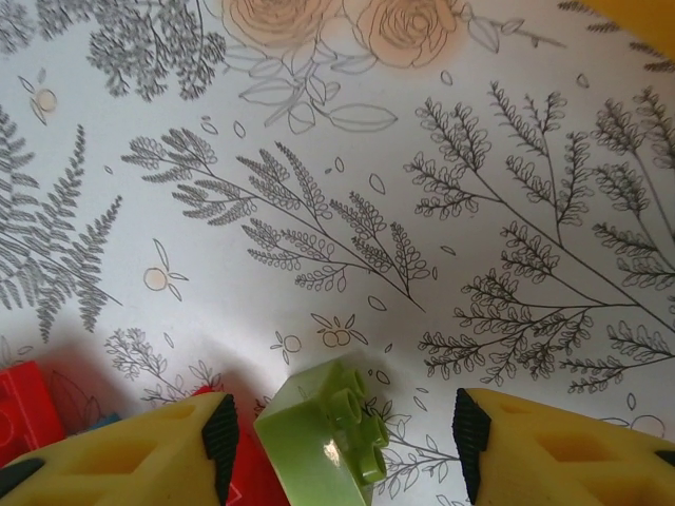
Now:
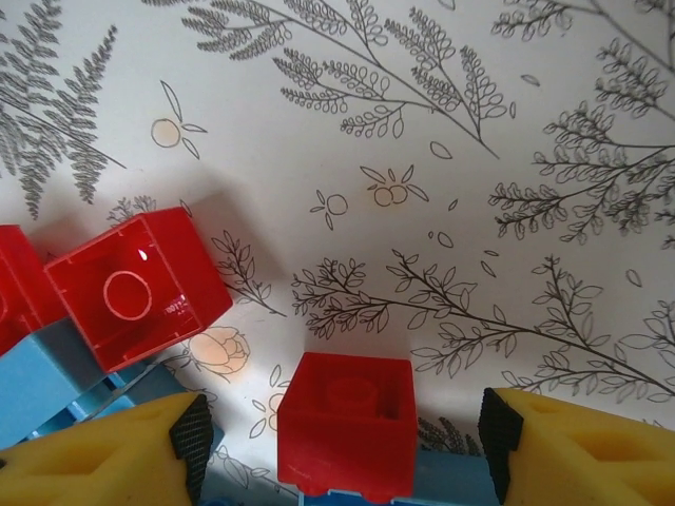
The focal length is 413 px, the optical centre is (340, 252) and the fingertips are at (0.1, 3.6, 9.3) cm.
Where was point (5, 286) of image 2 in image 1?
[13, 411]
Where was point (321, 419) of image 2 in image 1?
out of view
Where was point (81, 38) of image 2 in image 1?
[94, 203]
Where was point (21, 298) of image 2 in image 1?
[23, 421]
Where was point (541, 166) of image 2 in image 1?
[460, 319]
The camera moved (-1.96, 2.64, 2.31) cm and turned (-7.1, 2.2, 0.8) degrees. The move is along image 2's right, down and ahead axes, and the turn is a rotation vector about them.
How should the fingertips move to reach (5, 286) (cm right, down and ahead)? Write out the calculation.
In image 1: (13, 411)
Lens distortion: small
With the camera's turn undone = (13, 411) rotated by (7.1, -2.2, -0.8) degrees = (2, 363)
Parallax in y = 363 − 286 = 77 px
Pixels from centre = 363 − 252 = 111 px
Depth = (focal length × move down − pixels from centre × move ahead) / parallax = (413 × 2.64 − 111 × 2.31) / 77 = (1090.32 − 256.41) / 77 = 833.91 / 77 = 10.8 cm
Right of the camera = (x − centre x) × depth / focal length = (5 − 340) × 10.8 / 413 = -8.8 cm
Down from the camera = (y − centre y) × depth / focal length = (286 − 252) × 10.8 / 413 = 0.9 cm
From the fingertips = (right, down, depth) − fingertips = (-8.8, 0.9, 10.8) − (0.1, 3.6, 9.3) = (-8.9, -2.7, 1.5) cm
Between the fingers? no
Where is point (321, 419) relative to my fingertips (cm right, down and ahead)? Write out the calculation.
In image 1: out of view, so can't triangulate
Depth ≈ 9.1 cm
Right of the camera = (x − centre x) × depth / focal length = (321 − 340) × 9.1 / 413 = -0.4 cm
Down from the camera = (y − centre y) × depth / focal length = (419 − 252) × 9.1 / 413 = 3.7 cm
From the fingertips = (right, down, depth) − fingertips = (-0.4, 3.7, 9.1) − (0.1, 3.6, 9.3) = (-0.5, 0.1, -0.2) cm
Between the fingers? yes
